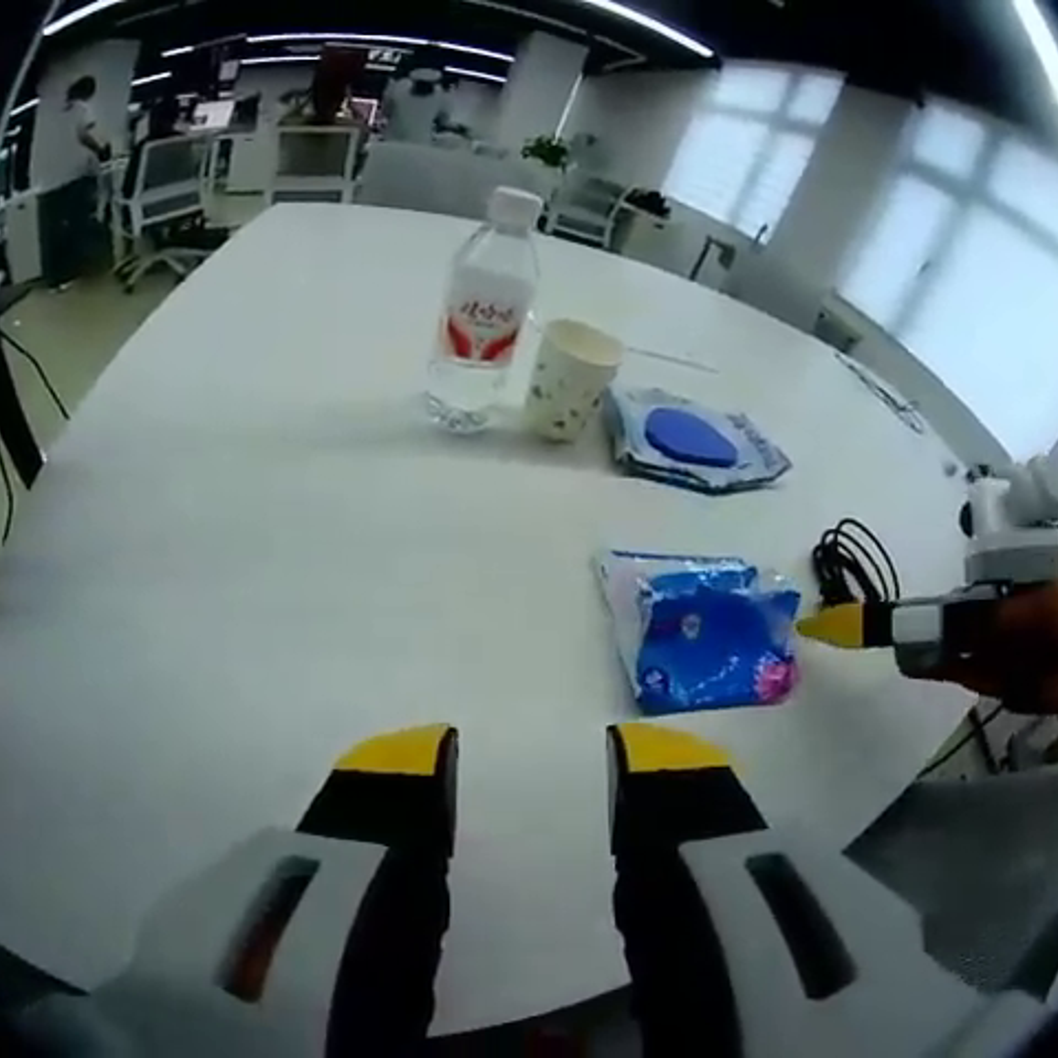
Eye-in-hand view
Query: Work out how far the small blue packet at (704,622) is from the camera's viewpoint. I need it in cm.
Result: 25.5 cm
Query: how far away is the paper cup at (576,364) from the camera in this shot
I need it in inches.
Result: 12.0 in
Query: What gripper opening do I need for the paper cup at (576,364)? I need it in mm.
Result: 53 mm
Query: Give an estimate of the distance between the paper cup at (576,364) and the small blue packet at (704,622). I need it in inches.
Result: 7.4 in
